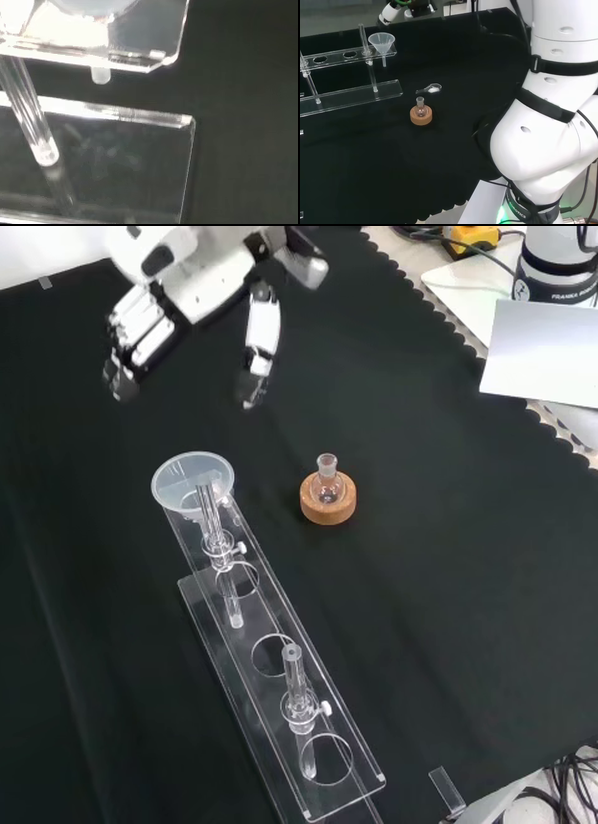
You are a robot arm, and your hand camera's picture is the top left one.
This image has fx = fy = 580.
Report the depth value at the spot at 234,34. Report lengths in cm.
~48.1 centimetres

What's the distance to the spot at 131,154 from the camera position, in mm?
~423 millimetres

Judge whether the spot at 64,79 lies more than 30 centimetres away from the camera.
yes

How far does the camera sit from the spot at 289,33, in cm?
~48.0 centimetres

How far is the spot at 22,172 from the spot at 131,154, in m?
~0.076 metres

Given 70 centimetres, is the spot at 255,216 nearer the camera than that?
yes

